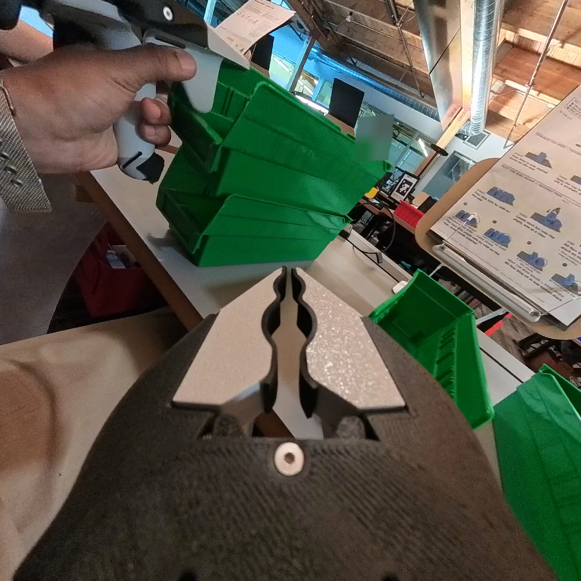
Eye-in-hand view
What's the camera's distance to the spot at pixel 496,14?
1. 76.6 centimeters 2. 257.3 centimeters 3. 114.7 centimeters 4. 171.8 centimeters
2.
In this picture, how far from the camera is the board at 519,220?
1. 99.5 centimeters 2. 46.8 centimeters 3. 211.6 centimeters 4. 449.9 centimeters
2.
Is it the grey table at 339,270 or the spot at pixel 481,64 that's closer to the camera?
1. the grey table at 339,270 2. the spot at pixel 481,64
1.
